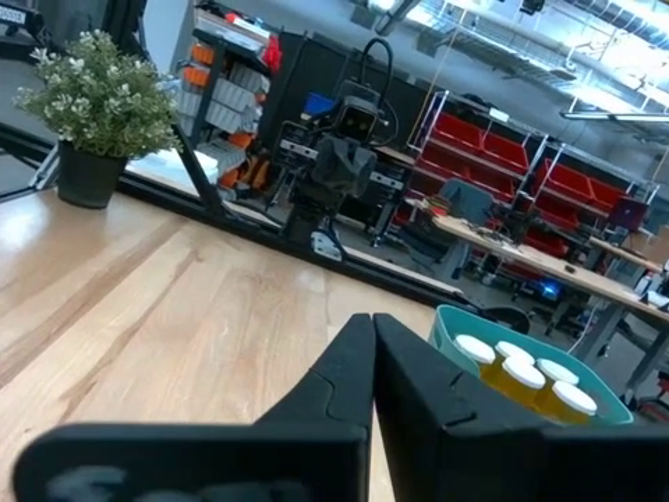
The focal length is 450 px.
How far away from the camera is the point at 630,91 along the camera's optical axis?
4694 millimetres

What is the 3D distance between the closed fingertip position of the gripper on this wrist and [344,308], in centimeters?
53.5

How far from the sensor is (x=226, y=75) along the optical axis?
2.75 m

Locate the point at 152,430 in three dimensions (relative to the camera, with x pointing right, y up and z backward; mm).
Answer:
(-14, -14, -35)

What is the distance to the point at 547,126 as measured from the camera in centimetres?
501.4

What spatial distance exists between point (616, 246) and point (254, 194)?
3.15 m

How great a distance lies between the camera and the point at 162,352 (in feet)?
1.28

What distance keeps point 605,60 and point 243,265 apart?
207.28 inches

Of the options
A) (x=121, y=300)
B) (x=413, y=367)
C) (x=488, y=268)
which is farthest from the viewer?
(x=488, y=268)

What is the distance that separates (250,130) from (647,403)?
3303 mm

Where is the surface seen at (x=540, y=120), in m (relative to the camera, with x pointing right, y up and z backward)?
(2.266, 1.439, -5.011)

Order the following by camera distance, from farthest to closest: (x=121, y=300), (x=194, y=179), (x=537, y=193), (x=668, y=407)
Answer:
(x=537, y=193) → (x=668, y=407) → (x=194, y=179) → (x=121, y=300)

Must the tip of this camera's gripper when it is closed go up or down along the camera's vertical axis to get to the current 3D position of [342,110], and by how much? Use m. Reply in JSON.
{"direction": "up", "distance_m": 0.205}

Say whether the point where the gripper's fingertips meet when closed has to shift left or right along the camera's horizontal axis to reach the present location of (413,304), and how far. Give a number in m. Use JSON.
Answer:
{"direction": "right", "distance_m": 0.124}

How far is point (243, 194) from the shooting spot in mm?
3841

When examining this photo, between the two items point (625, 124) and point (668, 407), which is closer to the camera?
point (668, 407)

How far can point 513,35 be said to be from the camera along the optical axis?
4720 millimetres

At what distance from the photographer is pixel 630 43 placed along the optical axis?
4413 mm

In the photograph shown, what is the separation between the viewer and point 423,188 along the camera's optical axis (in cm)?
460.8

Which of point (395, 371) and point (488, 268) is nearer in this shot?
point (395, 371)

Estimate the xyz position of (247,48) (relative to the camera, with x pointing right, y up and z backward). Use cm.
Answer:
(-50.7, 117.6, -260.6)

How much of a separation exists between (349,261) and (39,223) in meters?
0.48

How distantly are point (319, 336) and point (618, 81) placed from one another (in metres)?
5.37

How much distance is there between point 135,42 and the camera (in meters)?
0.65

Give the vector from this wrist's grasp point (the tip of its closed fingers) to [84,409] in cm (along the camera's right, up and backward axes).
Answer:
(-17.8, -8.8, -19.0)

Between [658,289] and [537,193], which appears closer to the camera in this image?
[658,289]

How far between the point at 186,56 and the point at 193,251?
2474 millimetres
